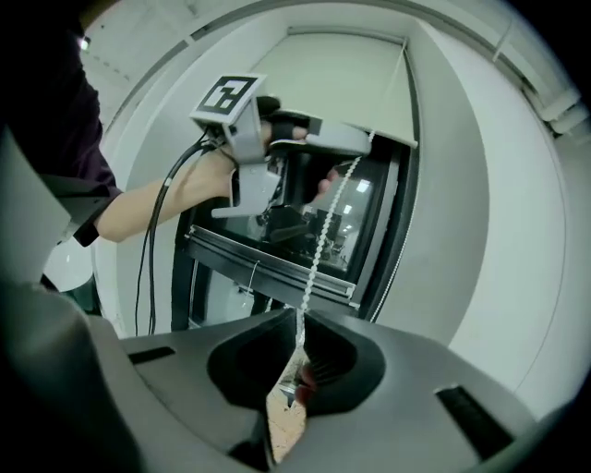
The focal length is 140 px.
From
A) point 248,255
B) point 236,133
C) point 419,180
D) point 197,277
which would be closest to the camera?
point 236,133

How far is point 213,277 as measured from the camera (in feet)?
2.164

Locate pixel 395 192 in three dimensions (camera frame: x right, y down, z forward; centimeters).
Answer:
(30.6, -13.9, 36.7)

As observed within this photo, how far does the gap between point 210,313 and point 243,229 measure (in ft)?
1.923

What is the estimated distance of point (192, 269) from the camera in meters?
0.648

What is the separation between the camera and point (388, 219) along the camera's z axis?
1.218 feet

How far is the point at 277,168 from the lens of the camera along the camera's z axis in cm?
15.8

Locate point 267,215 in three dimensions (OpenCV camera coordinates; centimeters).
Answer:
(-10.6, -7.8, 49.1)

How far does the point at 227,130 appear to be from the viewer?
10.2 centimetres

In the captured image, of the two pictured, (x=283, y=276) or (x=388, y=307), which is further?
(x=283, y=276)

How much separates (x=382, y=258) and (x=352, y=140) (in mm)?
351

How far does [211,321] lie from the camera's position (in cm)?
67.5

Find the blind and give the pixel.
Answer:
(346,83)

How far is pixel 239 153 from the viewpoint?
0.113 meters

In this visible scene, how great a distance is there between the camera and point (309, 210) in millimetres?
456

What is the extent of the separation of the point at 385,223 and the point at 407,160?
0.212 m

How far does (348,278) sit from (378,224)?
7.35 inches

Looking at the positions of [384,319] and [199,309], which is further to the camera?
[199,309]
